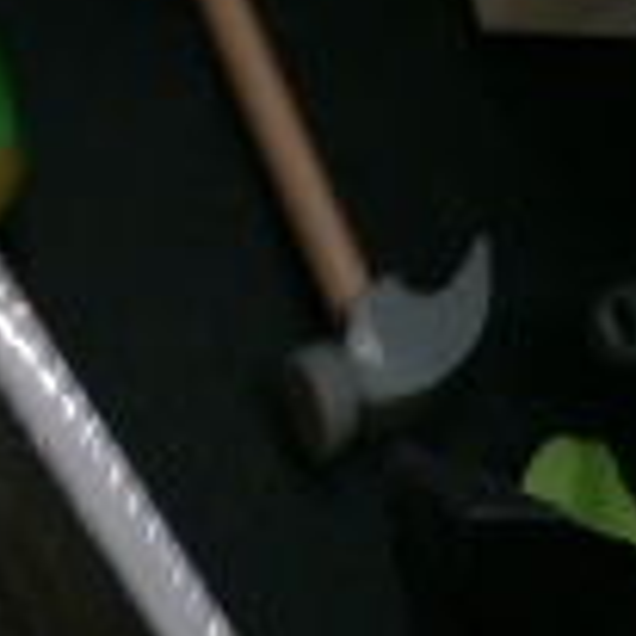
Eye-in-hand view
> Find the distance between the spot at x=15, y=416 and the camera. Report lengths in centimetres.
Around 24.6 cm.
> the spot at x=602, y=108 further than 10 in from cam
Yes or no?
Yes.
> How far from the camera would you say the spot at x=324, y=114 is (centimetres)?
Around 34.9 cm.
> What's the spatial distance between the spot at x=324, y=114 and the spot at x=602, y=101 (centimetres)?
Around 11.0 cm.
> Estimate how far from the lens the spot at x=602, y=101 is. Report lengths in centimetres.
Around 39.0 cm.
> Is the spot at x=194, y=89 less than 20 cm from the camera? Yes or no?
No.
